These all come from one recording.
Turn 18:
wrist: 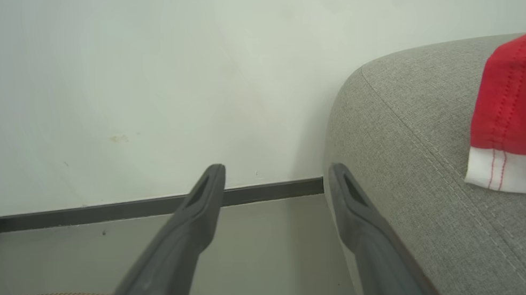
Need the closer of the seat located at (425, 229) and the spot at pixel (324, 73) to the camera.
seat located at (425, 229)
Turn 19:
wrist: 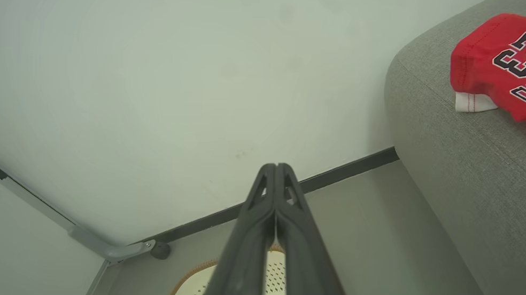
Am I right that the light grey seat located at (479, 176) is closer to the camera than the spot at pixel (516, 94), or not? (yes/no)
no
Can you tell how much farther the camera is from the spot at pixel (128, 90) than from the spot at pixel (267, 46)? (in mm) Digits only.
82
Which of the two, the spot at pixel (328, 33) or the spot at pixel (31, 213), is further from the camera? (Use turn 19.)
spot at pixel (31, 213)
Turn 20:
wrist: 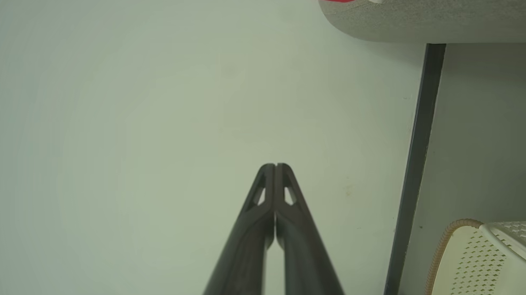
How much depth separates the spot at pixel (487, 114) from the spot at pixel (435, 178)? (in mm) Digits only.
148
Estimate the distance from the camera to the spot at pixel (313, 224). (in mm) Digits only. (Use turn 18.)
500
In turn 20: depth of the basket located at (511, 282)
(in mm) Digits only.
400
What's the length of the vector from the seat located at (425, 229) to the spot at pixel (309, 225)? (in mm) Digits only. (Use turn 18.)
359
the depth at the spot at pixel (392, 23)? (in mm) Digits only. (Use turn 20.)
265
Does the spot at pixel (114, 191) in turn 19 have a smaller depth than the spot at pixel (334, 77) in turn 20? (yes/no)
no
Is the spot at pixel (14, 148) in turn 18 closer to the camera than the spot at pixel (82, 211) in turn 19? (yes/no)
yes
